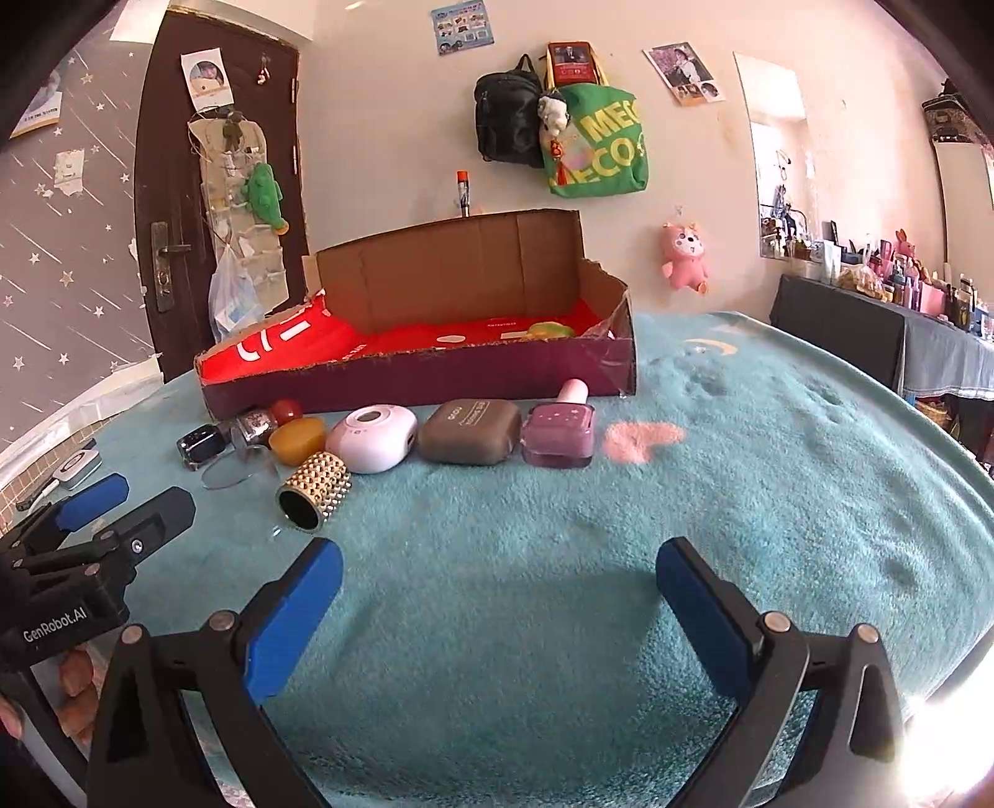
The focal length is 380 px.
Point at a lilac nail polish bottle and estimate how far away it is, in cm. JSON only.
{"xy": [557, 433], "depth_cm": 17.5}
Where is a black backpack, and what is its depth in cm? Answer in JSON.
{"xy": [519, 116], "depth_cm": 82.0}
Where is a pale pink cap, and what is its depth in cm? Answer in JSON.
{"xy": [574, 391], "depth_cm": 22.1}
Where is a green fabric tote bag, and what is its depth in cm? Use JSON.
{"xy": [598, 155], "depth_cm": 86.8}
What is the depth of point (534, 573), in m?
0.120
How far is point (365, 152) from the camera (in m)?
1.089
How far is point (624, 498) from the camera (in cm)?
14.9
